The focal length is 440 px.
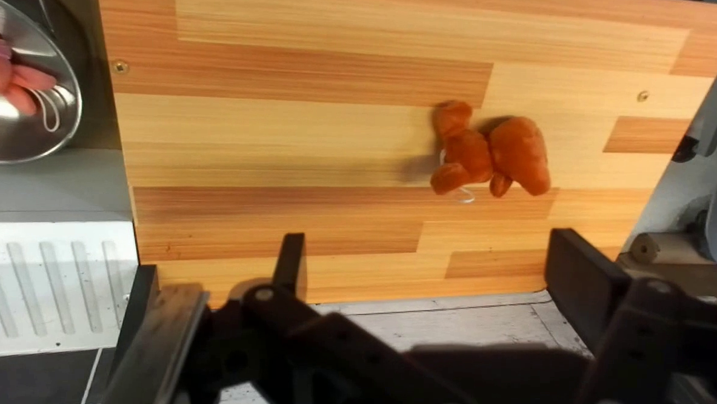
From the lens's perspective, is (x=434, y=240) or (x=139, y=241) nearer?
(x=139, y=241)

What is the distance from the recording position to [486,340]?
336 millimetres

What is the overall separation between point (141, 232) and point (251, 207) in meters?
0.073

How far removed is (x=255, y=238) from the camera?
0.309 meters

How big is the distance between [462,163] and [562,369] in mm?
189

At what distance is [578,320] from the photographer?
0.142 meters

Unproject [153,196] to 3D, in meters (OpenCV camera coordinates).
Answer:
(-0.129, -0.003, 0.279)

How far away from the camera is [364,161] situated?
0.959 feet

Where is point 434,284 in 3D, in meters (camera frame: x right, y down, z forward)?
(0.063, 0.068, 0.367)

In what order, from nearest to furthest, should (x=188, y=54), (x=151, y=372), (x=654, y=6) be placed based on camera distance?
(x=151, y=372)
(x=188, y=54)
(x=654, y=6)

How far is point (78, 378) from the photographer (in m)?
0.307

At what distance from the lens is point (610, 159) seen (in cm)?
32.8

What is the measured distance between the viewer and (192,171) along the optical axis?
27.5 centimetres

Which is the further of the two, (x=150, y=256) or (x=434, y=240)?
(x=434, y=240)

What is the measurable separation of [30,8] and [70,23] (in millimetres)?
37

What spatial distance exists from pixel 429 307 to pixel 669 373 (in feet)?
0.945

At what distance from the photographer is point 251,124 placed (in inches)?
10.44
